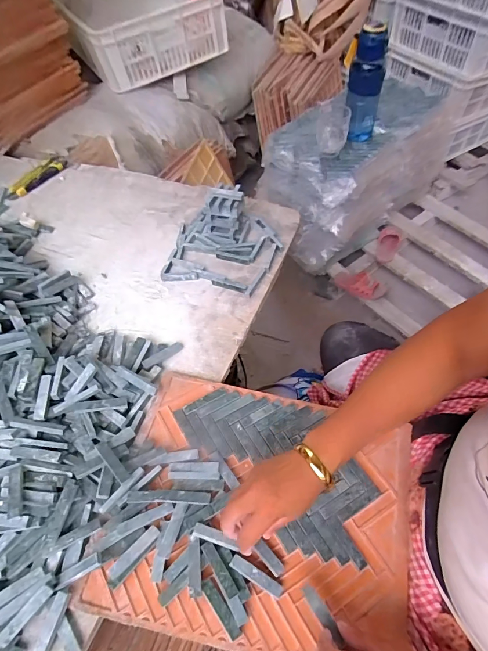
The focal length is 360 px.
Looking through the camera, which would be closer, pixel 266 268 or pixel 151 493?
pixel 151 493

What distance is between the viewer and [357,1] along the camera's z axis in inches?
52.31

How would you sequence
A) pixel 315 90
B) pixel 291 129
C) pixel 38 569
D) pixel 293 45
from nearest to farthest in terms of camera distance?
1. pixel 38 569
2. pixel 291 129
3. pixel 315 90
4. pixel 293 45

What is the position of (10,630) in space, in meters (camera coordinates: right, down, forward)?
(-0.228, 0.300, 0.325)

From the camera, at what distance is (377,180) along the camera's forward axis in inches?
39.90

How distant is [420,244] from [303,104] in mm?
614

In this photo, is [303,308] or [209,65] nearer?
[303,308]

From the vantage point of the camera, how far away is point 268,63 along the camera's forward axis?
143.6cm

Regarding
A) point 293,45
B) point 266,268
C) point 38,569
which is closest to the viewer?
point 38,569

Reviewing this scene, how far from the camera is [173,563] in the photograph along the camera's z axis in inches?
14.19

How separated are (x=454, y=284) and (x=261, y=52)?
42.47 inches

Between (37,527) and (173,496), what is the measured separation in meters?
0.15

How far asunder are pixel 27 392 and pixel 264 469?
1.024 feet

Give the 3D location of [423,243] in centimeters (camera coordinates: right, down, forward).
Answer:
(61.0, -26.0, 121.6)

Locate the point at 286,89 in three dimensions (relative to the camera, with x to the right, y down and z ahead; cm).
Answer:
(15.7, -76.7, 134.5)

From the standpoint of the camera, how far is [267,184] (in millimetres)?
1072

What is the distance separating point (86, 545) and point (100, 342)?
0.27m

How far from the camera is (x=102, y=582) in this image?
356 mm

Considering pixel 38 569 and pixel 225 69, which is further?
pixel 225 69

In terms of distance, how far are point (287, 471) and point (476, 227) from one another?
1.24 m

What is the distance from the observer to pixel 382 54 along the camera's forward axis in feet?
2.87

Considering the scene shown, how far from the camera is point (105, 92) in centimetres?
111.6

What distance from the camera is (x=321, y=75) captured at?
140.7cm
